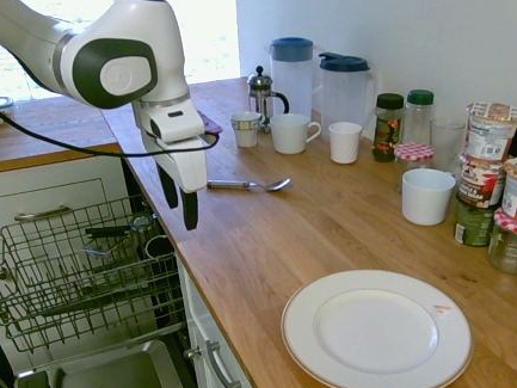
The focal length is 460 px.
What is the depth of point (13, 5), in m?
0.56
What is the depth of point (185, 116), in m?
0.66
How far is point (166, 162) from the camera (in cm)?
73.1
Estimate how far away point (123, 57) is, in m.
0.57
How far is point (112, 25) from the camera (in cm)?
57.2
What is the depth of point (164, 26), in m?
0.61
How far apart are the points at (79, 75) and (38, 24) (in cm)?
11.7
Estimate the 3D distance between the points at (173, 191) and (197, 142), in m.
0.19
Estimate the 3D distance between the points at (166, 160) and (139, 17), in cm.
20.9
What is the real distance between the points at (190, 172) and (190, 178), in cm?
0.9
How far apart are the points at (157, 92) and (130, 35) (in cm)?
8.4
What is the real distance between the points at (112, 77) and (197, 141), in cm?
14.2
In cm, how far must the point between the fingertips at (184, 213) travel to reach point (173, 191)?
4.8
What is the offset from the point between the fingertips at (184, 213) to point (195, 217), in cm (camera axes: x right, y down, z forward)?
2.9, 1.1, -4.1
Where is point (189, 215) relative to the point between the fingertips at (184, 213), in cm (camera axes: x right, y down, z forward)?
2.1, 0.8, -5.2
